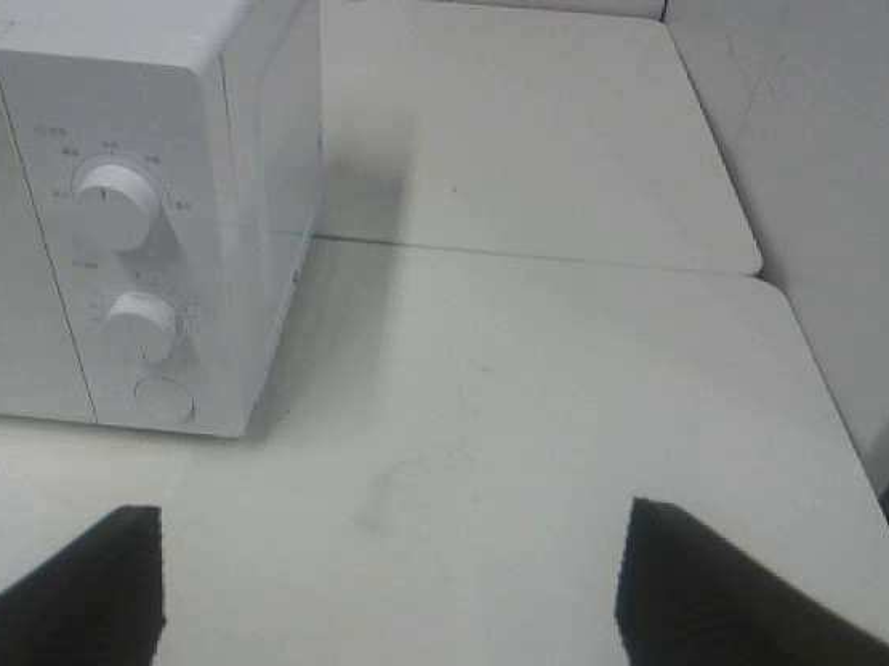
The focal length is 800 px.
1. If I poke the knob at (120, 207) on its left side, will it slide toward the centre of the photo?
yes
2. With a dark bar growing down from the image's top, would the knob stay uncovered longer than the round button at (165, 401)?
no
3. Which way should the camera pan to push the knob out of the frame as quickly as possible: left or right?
right
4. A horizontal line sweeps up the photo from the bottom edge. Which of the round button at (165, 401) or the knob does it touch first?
the round button
